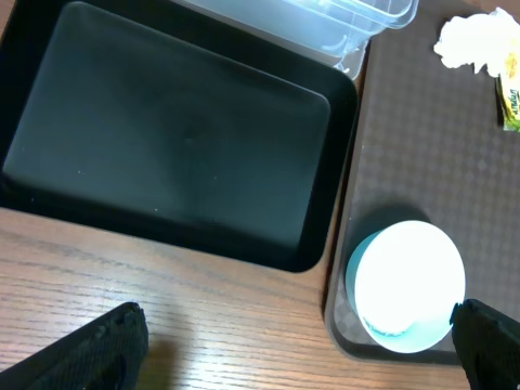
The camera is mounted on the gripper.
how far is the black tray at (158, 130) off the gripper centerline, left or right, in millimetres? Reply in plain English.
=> 120 millimeters to the left, approximately.
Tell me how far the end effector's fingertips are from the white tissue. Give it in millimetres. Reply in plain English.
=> I'd put it at 415 millimeters.
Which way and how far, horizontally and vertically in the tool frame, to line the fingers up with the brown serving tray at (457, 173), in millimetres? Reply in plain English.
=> To line the gripper up with the brown serving tray at (457, 173) in its own frame, it should move 185 millimeters to the right and 84 millimeters down.
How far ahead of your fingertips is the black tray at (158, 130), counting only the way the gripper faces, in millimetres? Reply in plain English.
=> Looks like 227 millimeters.
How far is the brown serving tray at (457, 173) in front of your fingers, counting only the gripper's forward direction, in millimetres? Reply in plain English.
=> The brown serving tray at (457, 173) is 304 millimeters ahead.
